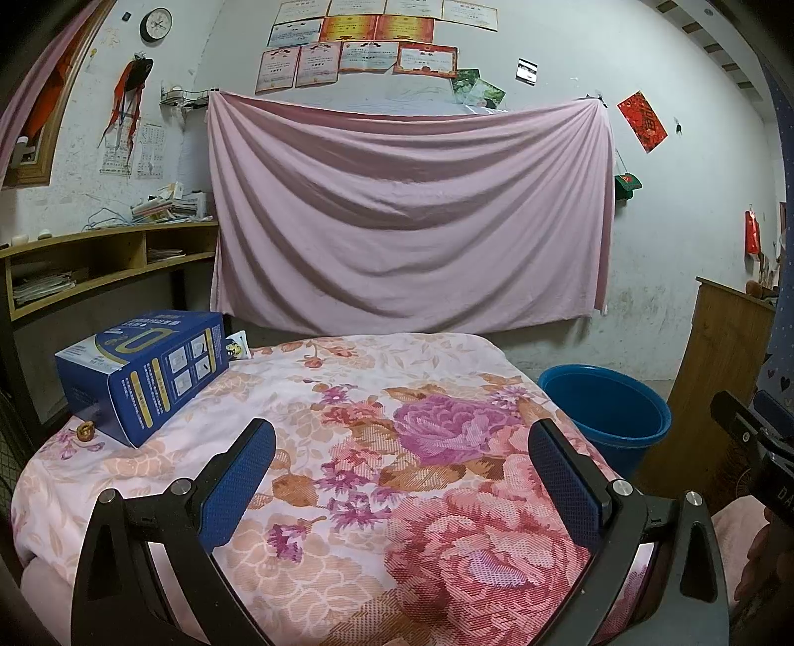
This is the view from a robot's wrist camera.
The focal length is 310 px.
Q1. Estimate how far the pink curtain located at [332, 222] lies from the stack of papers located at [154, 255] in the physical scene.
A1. Looks like 0.710m.

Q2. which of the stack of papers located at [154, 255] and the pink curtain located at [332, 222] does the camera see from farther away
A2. Looks like the pink curtain.

